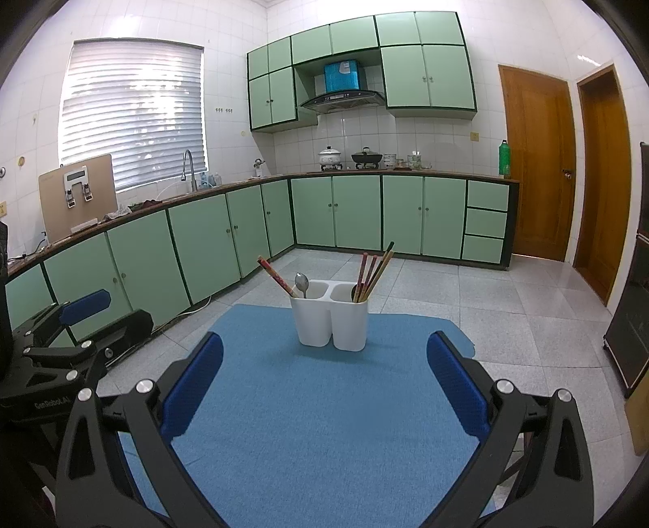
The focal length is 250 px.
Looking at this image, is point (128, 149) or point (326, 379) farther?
point (128, 149)

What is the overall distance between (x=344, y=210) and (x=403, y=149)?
93.6cm

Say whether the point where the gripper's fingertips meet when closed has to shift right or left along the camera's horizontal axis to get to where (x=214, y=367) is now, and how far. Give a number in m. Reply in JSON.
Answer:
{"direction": "left", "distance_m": 0.053}

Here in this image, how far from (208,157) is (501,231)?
276.2 centimetres

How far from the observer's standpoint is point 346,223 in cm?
233.8

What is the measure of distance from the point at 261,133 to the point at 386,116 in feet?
4.894

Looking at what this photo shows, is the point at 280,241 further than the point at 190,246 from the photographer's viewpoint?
Yes

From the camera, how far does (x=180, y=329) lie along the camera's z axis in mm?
1400

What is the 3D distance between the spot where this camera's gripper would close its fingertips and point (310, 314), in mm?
346

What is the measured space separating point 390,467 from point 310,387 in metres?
0.203

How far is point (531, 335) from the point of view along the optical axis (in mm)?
1042

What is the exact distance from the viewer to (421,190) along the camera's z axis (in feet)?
6.232

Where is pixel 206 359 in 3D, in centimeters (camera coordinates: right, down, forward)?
(-5.2, 4.1, 9.4)

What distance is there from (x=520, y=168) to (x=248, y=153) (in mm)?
2951

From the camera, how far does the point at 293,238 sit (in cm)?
266.6

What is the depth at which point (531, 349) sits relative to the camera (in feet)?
3.113

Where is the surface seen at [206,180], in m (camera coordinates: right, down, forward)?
(-1.120, -0.803, 2.061)

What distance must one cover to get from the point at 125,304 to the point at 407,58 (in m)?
2.790

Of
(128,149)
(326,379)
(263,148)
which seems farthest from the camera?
(263,148)

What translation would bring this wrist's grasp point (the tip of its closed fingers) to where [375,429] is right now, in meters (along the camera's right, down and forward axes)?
(0.076, 0.212, 0.184)

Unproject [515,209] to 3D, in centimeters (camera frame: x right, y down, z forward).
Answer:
(155.7, -45.9, 155.4)

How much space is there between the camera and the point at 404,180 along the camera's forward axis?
1.932 metres

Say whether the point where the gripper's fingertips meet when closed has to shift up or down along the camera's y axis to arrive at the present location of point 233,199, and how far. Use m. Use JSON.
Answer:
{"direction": "up", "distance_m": 0.543}

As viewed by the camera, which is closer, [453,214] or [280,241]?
[453,214]

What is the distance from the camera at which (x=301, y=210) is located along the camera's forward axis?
2.497 m

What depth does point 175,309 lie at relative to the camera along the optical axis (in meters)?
1.431

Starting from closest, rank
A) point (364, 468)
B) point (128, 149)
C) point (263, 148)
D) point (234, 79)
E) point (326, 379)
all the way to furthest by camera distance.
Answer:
1. point (364, 468)
2. point (326, 379)
3. point (128, 149)
4. point (234, 79)
5. point (263, 148)
